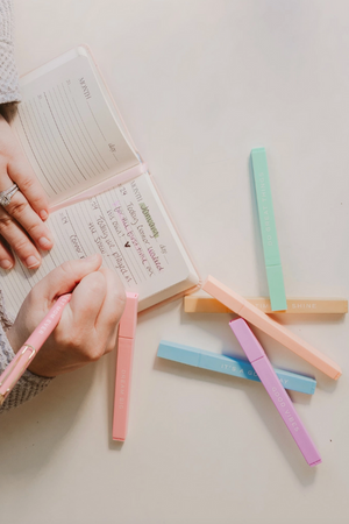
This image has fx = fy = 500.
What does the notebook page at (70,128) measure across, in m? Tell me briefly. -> Close to 0.10 m.
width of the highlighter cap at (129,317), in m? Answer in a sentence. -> That'd be about 0.01 m.
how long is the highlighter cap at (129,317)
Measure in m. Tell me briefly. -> Roughly 0.04 m.
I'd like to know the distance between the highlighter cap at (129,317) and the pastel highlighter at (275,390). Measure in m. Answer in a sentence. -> I get 0.13 m.
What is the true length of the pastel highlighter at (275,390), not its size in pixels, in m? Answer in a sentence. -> That's around 0.13 m.
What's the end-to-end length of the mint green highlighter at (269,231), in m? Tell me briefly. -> 0.13 m.
